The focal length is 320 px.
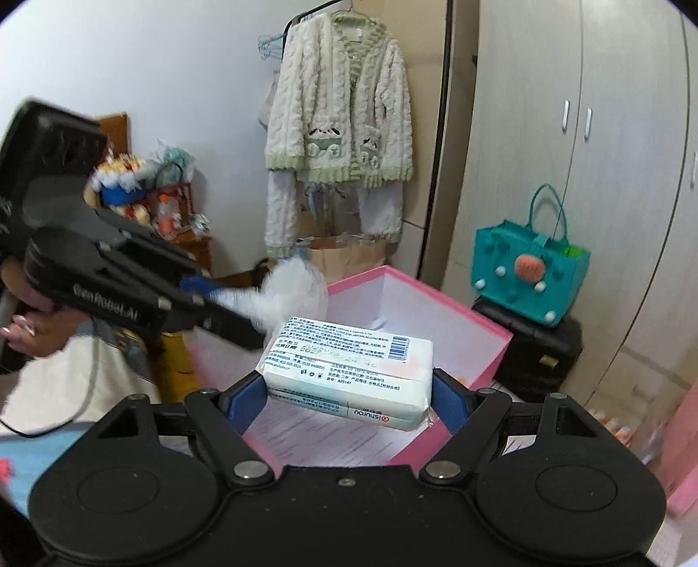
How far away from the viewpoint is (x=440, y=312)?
408mm

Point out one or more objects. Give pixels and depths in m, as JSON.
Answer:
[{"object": "black case", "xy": [536, 349], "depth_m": 0.774}, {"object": "sponge", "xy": [292, 292], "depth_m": 0.193}, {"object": "white tissue pack", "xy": [349, 371], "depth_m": 0.132}, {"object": "knitted cardigan", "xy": [340, 114], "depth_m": 0.971}]

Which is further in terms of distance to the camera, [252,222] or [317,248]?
[252,222]

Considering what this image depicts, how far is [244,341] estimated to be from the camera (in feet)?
0.568

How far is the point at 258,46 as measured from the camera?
1.050 meters

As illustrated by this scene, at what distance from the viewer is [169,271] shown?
0.203 m

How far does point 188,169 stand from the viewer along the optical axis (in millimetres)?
1269

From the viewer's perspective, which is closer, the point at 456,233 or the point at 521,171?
the point at 521,171

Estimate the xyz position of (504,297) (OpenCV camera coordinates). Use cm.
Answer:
(45.2, -1.6, 84.9)

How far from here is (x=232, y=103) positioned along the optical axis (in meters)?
1.288

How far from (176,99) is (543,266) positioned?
5.203ft

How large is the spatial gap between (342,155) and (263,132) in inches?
27.19

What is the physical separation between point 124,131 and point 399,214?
1311mm

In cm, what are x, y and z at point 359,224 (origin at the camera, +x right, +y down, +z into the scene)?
(6.8, -38.4, 155.9)

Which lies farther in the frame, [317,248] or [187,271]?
[317,248]

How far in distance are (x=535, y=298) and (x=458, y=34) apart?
1.001 meters

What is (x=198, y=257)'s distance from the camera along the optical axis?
1228mm

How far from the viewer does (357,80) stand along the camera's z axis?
0.957m
